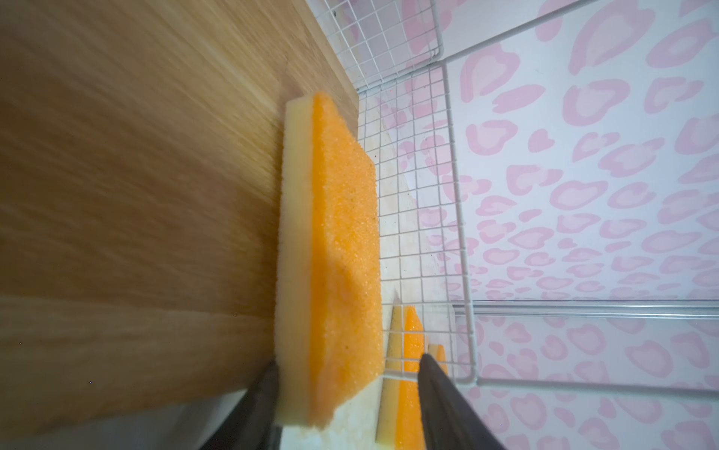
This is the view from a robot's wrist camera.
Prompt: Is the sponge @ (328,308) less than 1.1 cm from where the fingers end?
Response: No.

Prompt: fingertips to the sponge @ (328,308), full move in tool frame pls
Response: 0.7 cm to the left, 2.3 cm up and 0.6 cm forward.

